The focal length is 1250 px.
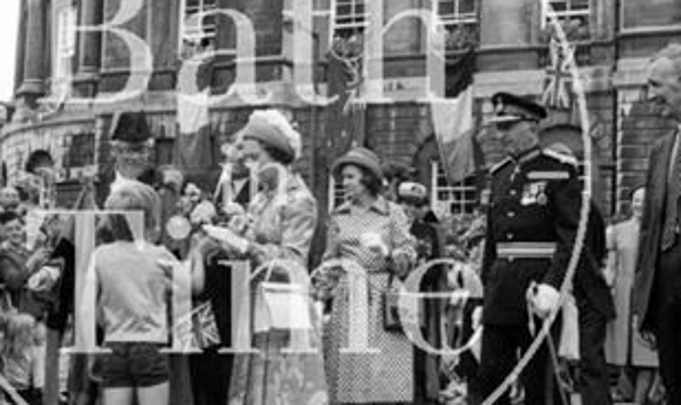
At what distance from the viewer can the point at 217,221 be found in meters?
8.93

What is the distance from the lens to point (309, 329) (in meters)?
7.45

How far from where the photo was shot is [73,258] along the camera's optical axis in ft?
25.0

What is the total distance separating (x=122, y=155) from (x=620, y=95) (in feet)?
76.1

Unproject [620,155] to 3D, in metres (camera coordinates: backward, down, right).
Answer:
(-28.45, -1.06, 6.21)

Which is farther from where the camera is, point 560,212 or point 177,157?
point 177,157

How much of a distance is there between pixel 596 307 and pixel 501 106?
166 cm

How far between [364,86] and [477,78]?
2.72 meters

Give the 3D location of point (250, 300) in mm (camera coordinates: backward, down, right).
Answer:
(-7460, 584, -539)

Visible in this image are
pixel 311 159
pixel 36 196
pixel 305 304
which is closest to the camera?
pixel 305 304

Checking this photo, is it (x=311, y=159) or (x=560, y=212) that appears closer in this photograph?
(x=560, y=212)

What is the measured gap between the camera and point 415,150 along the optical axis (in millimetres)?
30836

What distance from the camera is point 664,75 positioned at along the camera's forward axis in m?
6.71

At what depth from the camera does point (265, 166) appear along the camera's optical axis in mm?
7190

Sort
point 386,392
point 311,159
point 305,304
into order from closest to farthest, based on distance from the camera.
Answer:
point 305,304, point 386,392, point 311,159

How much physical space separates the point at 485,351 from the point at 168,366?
6.69ft

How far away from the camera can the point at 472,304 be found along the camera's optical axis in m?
13.2

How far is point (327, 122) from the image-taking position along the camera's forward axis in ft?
99.9

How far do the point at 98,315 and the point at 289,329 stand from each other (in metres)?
1.16

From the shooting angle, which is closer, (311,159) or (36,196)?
(36,196)

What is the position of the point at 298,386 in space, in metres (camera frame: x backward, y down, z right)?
(-7.29, 1.07, -0.24)

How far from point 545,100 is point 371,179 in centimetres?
2047

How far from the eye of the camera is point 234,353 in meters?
7.52
